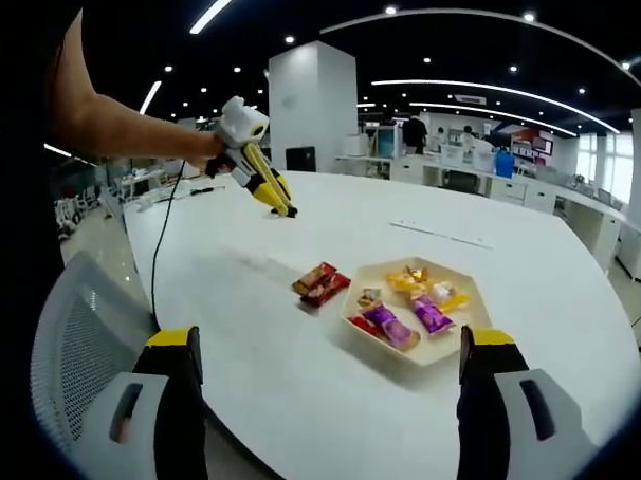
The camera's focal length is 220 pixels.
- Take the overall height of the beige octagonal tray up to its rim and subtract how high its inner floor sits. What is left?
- Roughly 1.1 in
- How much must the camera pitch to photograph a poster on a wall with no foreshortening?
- Roughly 26°
